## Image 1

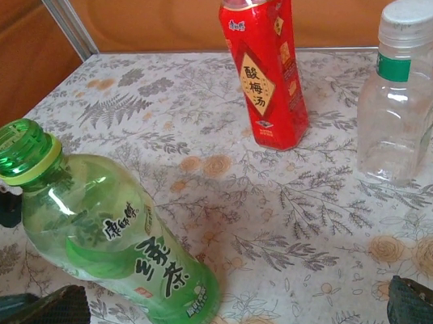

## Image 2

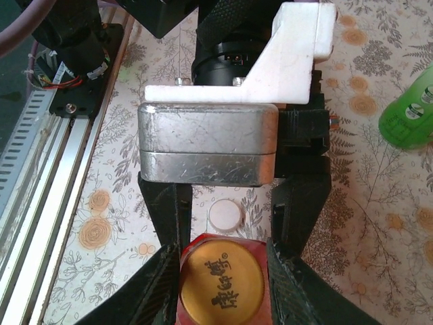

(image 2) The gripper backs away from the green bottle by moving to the left.
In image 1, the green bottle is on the left.
